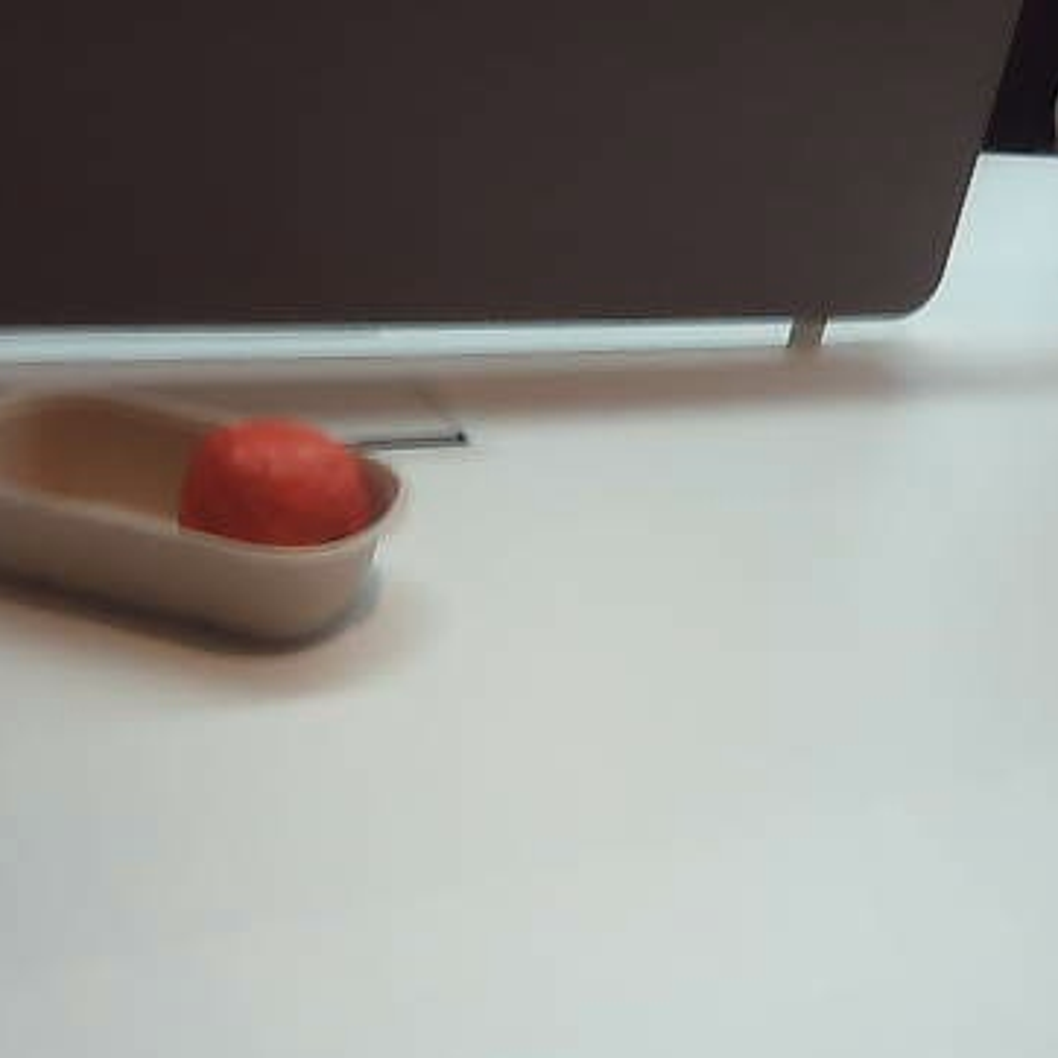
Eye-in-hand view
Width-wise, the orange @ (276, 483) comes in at 72mm.
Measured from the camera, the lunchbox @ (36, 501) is 491mm away.
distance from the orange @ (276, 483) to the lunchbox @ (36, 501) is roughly 88mm
